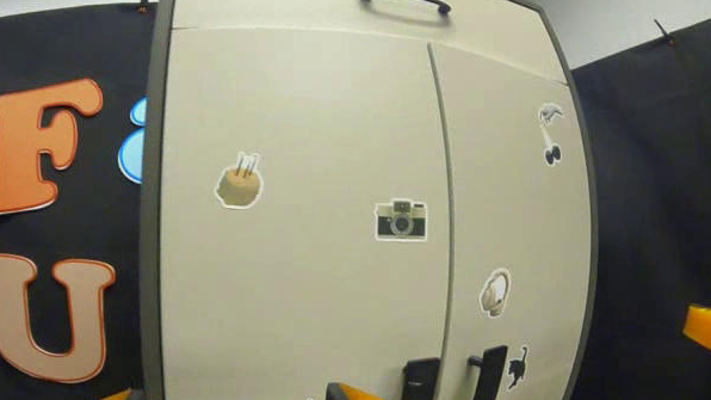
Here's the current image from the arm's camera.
The distance between the lens and the spot at pixel (354, 281) is 32 cm.
As the crow flies, the spot at pixel (419, 98) to the spot at pixel (175, 196) is 25 cm.
As the crow flies, the spot at pixel (410, 109) to the spot at pixel (243, 116) is 16 cm.
The camera is separated from the spot at pixel (410, 109) by 36 cm.
Taking depth into account, the spot at pixel (152, 94) and the spot at pixel (105, 141) are 50 cm apart.
